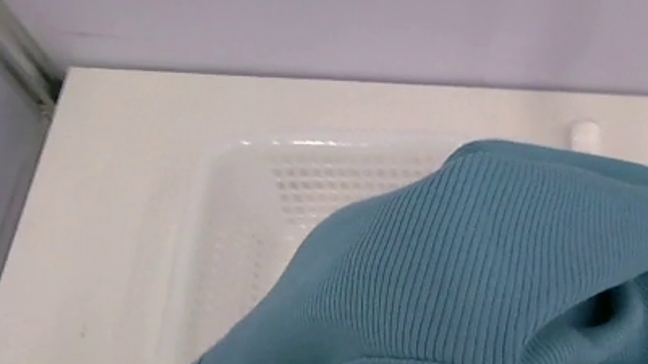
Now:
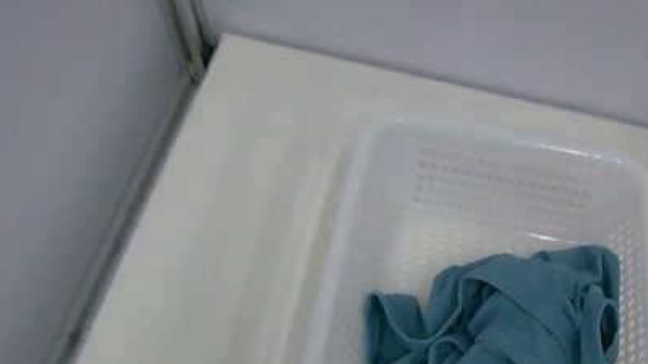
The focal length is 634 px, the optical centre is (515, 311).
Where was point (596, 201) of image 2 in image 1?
hidden
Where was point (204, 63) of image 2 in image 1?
[54, 101]
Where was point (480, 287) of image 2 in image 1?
hidden
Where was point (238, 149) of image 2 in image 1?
[96, 195]
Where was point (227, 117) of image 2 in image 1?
[81, 161]
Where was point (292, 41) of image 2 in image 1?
[141, 63]
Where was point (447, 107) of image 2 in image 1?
[323, 107]
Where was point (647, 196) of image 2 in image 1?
hidden
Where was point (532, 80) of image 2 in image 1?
[407, 61]
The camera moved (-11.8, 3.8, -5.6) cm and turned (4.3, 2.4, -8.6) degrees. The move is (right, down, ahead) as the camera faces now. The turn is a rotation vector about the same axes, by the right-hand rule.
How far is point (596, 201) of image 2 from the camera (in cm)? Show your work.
In image 1: hidden, so can't triangulate
Estimated depth: about 60.8 cm
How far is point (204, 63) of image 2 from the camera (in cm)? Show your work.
In image 1: (54, 101)
Lens distortion: too large to triangulate
Estimated depth: about 68.9 cm
